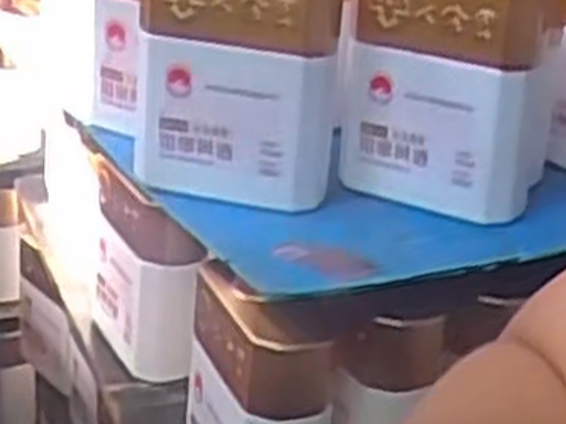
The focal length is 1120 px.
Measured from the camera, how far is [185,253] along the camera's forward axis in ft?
2.400

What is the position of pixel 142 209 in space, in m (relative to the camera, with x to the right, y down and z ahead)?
(-0.091, -0.002, 0.727)

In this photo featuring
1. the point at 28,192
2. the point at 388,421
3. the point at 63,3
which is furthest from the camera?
the point at 28,192

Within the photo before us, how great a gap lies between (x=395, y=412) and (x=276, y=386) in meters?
0.082

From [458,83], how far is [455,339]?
0.142 m

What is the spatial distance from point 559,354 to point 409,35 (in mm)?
302

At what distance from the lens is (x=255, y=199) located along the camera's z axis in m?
0.639

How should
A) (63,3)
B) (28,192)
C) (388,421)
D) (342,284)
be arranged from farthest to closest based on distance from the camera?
(28,192) → (63,3) → (388,421) → (342,284)

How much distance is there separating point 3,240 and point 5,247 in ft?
0.035

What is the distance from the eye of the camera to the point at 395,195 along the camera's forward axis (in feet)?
2.143

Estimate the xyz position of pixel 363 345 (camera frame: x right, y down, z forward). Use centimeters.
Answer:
(4.4, 7.2, 60.8)

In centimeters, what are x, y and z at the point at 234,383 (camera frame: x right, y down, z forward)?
(-2.6, 9.0, 59.4)

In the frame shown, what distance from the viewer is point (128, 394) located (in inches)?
30.14

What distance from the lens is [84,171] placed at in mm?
852

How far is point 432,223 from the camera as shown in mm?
633

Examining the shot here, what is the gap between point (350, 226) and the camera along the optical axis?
2.038 ft

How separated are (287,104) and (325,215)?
0.070 metres

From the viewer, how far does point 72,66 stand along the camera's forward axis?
3.700ft

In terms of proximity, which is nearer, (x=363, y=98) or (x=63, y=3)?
(x=363, y=98)

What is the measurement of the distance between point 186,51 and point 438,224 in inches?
6.71

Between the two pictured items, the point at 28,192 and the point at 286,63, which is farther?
the point at 28,192

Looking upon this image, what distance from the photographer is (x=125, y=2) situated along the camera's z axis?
0.680 m

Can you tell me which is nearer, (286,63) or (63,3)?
(286,63)
